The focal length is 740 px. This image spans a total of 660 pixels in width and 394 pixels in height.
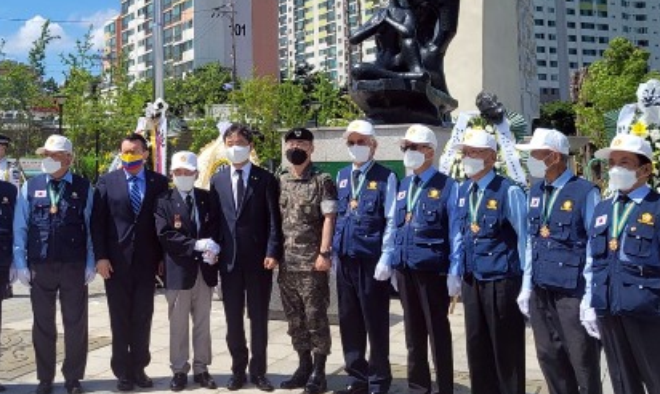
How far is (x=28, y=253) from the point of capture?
5.96 metres

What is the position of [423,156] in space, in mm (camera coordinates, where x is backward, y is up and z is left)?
(-5498, 301, -684)

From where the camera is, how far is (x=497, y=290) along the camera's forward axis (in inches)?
194

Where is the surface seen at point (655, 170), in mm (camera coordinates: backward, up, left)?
(-7822, 271, -3307)

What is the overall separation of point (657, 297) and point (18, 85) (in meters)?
24.6

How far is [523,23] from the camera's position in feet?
94.2

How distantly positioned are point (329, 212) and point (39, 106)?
73.5ft

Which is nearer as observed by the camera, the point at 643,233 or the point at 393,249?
the point at 643,233

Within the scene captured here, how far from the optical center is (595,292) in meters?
4.36

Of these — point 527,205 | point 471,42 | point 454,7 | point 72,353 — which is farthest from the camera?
point 471,42

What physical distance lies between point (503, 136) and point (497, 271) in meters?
3.43

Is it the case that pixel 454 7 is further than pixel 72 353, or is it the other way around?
pixel 454 7

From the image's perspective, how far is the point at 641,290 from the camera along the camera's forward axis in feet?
13.6

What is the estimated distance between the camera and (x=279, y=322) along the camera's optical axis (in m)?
8.92

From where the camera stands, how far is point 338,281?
585cm

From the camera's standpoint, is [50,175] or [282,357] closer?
[50,175]

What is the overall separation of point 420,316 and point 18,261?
328cm

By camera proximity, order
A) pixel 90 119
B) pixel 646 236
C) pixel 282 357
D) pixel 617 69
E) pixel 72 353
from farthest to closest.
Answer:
pixel 617 69 > pixel 90 119 > pixel 282 357 > pixel 72 353 > pixel 646 236

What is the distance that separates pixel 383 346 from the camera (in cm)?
563

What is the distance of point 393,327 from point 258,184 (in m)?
3.26

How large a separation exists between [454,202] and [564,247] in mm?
921

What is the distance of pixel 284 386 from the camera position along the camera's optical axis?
6.09m

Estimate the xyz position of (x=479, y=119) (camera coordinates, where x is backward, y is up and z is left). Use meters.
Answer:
(-8.67, 0.90, -1.72)
